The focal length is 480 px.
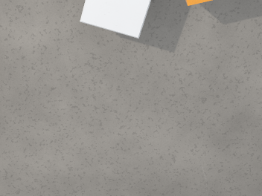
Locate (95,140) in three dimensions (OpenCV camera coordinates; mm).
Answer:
(-29, 35, 387)

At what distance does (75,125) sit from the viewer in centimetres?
38.0

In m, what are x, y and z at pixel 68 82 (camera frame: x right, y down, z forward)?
(-0.047, -0.012, 0.363)

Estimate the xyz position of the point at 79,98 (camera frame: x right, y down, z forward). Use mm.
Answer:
(-40, 1, 370)

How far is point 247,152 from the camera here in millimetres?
393

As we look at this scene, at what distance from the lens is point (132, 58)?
0.355 metres

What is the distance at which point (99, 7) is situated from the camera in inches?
11.72

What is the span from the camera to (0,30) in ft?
1.130

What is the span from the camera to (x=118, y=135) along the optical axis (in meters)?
0.385

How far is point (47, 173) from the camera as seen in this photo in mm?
401

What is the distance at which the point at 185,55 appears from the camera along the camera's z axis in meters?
0.354

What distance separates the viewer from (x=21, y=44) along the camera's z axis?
1.147 ft
